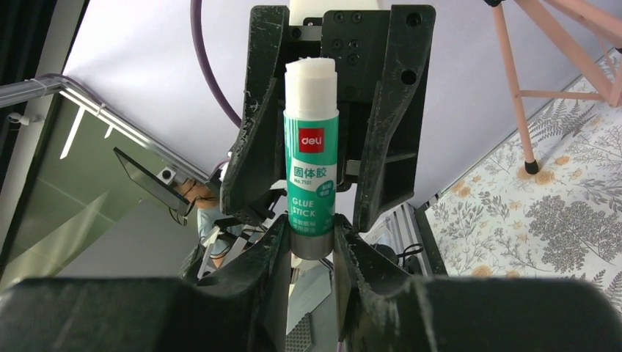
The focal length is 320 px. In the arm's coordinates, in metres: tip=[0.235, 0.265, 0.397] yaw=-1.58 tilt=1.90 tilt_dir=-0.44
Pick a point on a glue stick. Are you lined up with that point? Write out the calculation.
Glue stick: at (312, 114)
Where the gripper would land, going straight down: (312, 218)
Error right in the picture ≈ 0.041 m
Error up in the picture ≈ -0.029 m (as if seen from straight overhead; perspective puts the point's pixel above the landing spot)
Picture right, in the arm's axes = (cos(yaw), sin(yaw)) = (cos(-1.58), sin(-1.58)) = (-0.009, -1.000)
Picture up, in the arm's axes = (-sin(yaw), cos(yaw)) = (1.000, -0.009)
Move = error right × picture right + error up × picture up = 0.041 × (-0.009, -1.000) + (-0.029) × (1.000, -0.009) = (-0.029, -0.041) m
Goal = tip + move = (0.235, 0.265) + (-0.029, -0.041) = (0.206, 0.224) m
Length of the move = √((-0.029)² + (-0.041)²) = 0.050 m
Lined up (within 0.02 m)? 0.050 ≥ 0.02, so no
